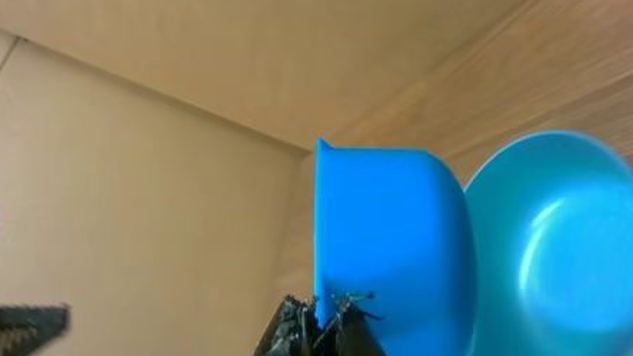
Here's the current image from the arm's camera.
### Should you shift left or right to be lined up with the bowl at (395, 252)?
right

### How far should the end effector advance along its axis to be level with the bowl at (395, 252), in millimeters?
12

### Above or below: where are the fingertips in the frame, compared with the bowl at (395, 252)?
below

